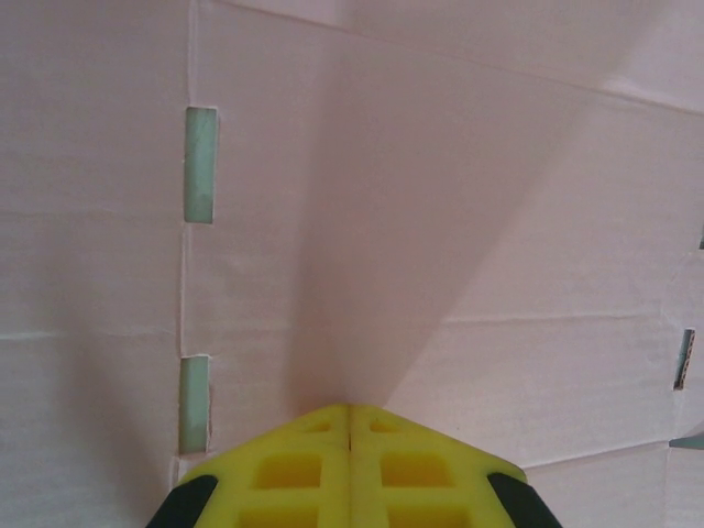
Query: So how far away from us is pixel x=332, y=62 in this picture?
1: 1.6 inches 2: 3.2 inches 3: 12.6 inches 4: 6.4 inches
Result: 2
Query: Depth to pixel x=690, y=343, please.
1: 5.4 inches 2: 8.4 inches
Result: 1
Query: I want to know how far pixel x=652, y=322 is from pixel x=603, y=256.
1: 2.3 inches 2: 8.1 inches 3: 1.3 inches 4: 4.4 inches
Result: 3
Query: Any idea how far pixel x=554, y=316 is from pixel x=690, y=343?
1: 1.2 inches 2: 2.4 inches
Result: 2
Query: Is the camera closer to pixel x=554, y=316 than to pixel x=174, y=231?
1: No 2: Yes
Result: 1
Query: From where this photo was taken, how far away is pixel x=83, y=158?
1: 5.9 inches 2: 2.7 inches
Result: 2
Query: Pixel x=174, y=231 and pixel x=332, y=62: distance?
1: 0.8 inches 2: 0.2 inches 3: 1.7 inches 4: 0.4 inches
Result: 3
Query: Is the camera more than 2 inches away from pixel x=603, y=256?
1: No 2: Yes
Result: 2
